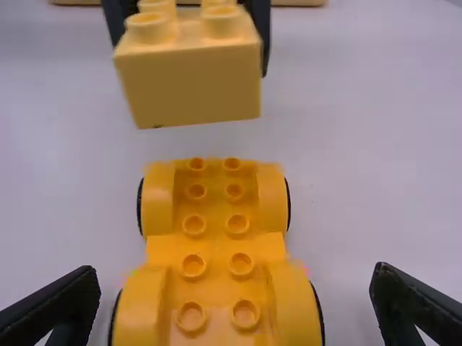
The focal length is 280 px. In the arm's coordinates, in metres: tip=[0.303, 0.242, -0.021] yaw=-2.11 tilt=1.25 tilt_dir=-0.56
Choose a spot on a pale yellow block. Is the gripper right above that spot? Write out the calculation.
Pale yellow block: at (191, 83)
Going straight down, the gripper lands at: (233, 279)
Gap right in the picture ≈ -0.013 m
Gap up in the picture ≈ 0.019 m
Picture right, in the arm's axes = (cos(yaw), sin(yaw)) = (cos(-2.11), sin(-2.11)) = (-0.513, -0.858)
Picture up, in the arm's axes = (-sin(yaw), cos(yaw)) = (0.858, -0.513)
Move = gap right × picture right + gap up × picture up = -0.013 × (-0.513, -0.858) + 0.019 × (0.858, -0.513) = (0.023, 0.001) m
Target = tip + move = (0.303, 0.242) + (0.023, 0.001) = (0.326, 0.243) m
Length of the move = √(0.023² + 0.001²) = 0.023 m
Lined up (within 0.02 m)? 0.023 ≥ 0.02, so no
